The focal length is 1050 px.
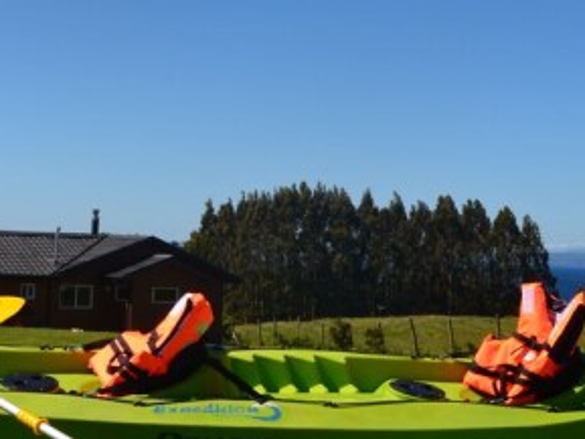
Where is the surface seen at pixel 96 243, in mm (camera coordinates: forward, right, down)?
(36667, -6907, 846)

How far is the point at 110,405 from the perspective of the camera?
8008 millimetres

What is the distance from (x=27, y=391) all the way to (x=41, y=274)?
84.8 ft

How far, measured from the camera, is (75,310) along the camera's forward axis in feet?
113

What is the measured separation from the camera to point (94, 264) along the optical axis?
34.5 m

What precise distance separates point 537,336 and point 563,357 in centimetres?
41

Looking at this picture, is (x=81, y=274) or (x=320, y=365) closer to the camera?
(x=320, y=365)

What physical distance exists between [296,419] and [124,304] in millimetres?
27271

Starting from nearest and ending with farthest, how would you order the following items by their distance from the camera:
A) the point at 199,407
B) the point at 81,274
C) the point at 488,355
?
the point at 199,407 < the point at 488,355 < the point at 81,274

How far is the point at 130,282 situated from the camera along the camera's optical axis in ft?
113

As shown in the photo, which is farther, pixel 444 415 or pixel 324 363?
pixel 324 363

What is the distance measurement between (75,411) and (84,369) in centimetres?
223

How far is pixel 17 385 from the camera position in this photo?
8.68 m

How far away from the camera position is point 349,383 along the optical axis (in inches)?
417

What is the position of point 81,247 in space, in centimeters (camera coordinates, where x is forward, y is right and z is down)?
(3632, -735, 98)

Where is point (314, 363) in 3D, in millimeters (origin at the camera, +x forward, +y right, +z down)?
(10608, 220, 1444)

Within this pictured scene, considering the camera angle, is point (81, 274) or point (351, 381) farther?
point (81, 274)

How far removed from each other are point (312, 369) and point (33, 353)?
279 cm

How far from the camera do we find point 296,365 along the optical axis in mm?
10523

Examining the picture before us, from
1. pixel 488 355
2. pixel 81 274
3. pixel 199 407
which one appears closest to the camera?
pixel 199 407

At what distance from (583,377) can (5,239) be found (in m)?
29.1

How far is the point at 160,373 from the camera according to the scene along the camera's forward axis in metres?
8.79

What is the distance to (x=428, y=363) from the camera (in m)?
10.8
